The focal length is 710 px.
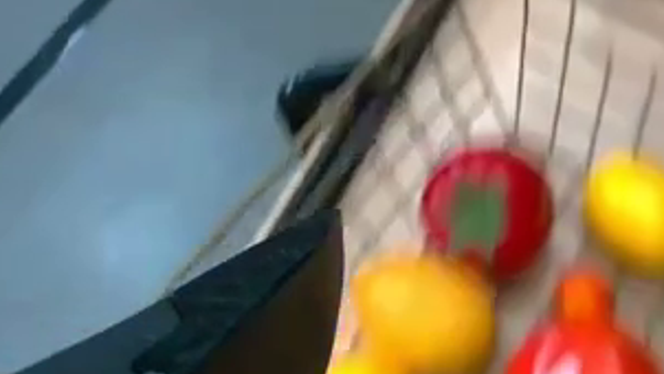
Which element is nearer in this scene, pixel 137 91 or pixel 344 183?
pixel 344 183

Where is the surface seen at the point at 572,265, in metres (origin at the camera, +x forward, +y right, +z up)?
(0.386, 0.134, -0.044)

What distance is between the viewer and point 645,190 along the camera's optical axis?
346 mm

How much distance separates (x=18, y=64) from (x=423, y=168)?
170.2cm

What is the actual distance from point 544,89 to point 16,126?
1.611 meters

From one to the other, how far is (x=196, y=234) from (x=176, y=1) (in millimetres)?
676

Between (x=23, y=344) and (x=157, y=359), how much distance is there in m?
1.584

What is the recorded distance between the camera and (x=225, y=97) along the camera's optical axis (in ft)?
5.518

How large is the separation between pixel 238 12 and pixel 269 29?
0.363 feet

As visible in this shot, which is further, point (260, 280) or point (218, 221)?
point (218, 221)

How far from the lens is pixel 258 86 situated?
65.79 inches

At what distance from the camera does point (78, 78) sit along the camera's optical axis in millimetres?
1830

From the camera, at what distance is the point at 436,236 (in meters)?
0.365

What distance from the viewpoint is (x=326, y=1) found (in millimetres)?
1748

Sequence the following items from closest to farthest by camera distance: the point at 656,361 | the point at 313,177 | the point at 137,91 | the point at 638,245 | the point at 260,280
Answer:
the point at 260,280
the point at 656,361
the point at 638,245
the point at 313,177
the point at 137,91

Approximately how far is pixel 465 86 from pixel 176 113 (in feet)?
4.306

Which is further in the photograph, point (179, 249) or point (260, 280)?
point (179, 249)

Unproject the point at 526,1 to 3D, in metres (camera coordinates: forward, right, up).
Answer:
(0.482, 0.137, 0.132)

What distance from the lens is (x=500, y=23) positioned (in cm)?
47.9

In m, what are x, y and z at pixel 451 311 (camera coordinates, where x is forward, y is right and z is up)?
(0.342, 0.058, -0.059)

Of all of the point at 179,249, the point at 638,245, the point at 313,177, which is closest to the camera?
the point at 638,245

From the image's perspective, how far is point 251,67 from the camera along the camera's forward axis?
5.596 ft

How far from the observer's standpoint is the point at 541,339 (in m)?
0.317
